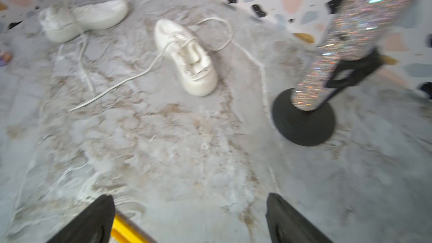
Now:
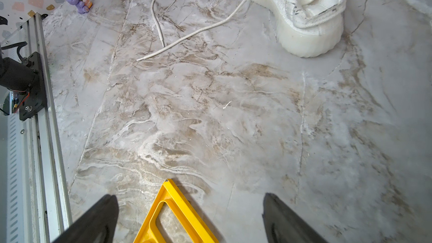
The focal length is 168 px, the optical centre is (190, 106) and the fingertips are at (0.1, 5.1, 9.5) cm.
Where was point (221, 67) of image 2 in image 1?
[145, 109]
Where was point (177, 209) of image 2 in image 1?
[119, 235]
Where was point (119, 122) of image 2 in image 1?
[54, 173]
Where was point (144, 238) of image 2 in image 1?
out of view
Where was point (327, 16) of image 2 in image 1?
[203, 74]
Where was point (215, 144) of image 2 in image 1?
[146, 171]
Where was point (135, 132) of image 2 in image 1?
[73, 179]
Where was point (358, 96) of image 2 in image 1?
[230, 118]
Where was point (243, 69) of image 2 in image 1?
[161, 109]
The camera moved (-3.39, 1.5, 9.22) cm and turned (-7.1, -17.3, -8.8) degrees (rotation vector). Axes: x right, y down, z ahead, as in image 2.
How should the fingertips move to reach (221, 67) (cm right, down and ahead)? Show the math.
Same point in image 1: (145, 109)
Lens distortion: small
With the camera's turn undone = (145, 109) rotated by (7.1, 17.3, 8.8) degrees = (198, 85)
Parallax in x = 198 - 221 = -23 px
Pixels from centre = 198 - 190 = 8 px
Depth = (focal length · move right - pixels from centre · move ahead) / parallax = (168 · (-3.39) - 8 · 9.22) / (-23) = (-569.52 - 73.76) / (-23) = -643.28 / (-23) = 28.0 cm
Right of the camera ≈ 5.2 cm
Down from the camera ≈ -6.0 cm
Offset = (right, down, depth) - fingertips = (5.2, -6.0, 28.0) - (0.1, 5.1, 9.5) = (5.1, -11.1, 18.5) cm
Would closing now pinch that exact spot? no
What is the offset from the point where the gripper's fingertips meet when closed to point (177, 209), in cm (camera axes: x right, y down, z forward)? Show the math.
Same point in image 1: (119, 235)
Lens distortion: small, but non-square pixels can throw off triangulation
Depth by eye ≈ 22.0 cm
Right of the camera ≈ -1.7 cm
Down from the camera ≈ 12.5 cm
Offset = (right, down, depth) - fingertips = (-1.7, 12.5, 22.0) - (0.1, 5.1, 9.5) = (-1.8, 7.4, 12.5) cm
Would closing now pinch that exact spot? no
